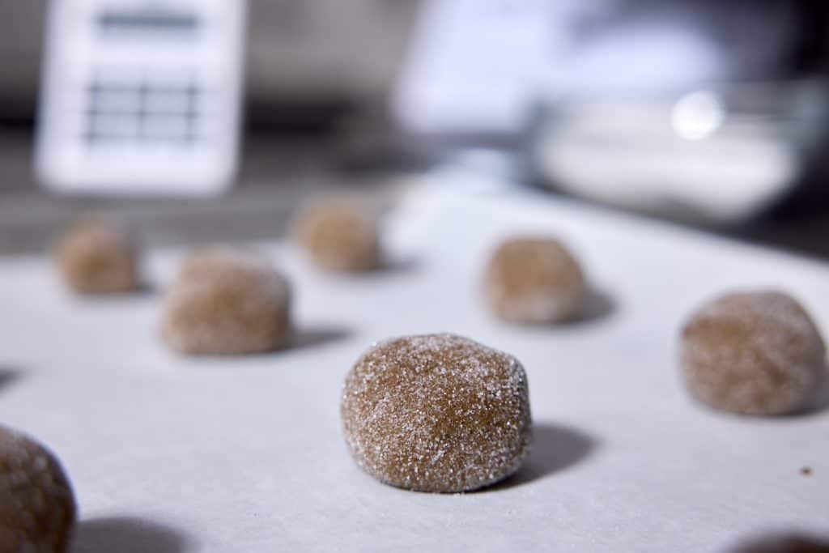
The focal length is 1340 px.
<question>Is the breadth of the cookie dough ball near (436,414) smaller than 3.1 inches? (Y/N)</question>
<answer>Y</answer>
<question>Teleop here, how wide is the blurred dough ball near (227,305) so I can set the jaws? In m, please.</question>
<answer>That'd be about 0.033 metres.</answer>
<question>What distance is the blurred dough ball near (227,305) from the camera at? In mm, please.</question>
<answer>Close to 346 millimetres.</answer>
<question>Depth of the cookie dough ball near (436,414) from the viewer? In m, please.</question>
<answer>It's about 0.262 metres away.</answer>
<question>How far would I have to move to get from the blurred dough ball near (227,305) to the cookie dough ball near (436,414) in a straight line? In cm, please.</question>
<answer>My estimate is 10.1 centimetres.</answer>
